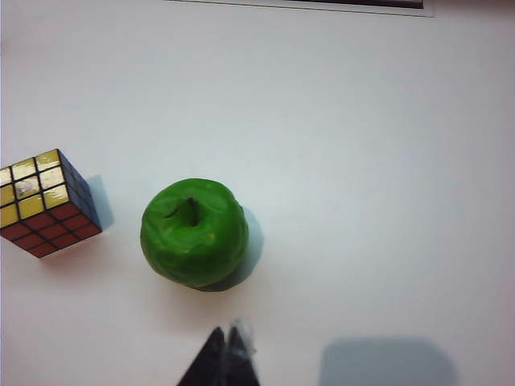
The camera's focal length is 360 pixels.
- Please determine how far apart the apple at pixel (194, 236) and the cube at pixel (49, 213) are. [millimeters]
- 120 mm.
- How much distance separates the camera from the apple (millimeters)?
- 249 mm.
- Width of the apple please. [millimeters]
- 75 mm.
